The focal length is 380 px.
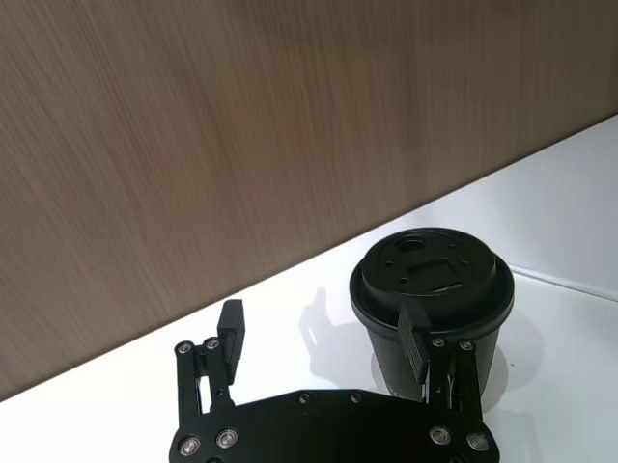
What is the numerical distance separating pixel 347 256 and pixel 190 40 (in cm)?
24.8

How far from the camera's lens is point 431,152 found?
0.449m

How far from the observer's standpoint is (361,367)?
0.910 ft

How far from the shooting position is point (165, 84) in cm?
29.2

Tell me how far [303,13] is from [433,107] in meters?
0.182

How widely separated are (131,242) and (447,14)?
38.4cm

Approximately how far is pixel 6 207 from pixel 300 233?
0.244 m

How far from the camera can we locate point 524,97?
19.83 inches

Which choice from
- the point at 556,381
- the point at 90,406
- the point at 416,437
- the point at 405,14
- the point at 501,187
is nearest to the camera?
the point at 416,437

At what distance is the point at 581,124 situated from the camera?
23.62 inches

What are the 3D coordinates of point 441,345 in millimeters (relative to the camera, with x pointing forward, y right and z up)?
(146, 51, -46)

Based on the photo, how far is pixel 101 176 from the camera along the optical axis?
29.0 cm

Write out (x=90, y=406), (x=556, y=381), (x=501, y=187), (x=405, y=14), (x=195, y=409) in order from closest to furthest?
(x=195, y=409) → (x=556, y=381) → (x=90, y=406) → (x=405, y=14) → (x=501, y=187)

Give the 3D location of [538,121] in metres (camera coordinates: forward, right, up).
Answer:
(0.537, 0.324, 0.149)

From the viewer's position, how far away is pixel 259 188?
35.7 centimetres

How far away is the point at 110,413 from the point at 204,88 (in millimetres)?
259

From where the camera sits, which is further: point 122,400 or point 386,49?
point 386,49

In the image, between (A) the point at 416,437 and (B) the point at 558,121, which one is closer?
(A) the point at 416,437

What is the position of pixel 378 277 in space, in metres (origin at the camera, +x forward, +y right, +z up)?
(0.190, 0.034, -0.026)

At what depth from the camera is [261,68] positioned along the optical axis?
32.4 cm

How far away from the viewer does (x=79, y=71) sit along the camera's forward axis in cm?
26.3

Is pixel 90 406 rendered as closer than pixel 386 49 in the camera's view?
Yes

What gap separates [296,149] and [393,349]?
22.7 cm
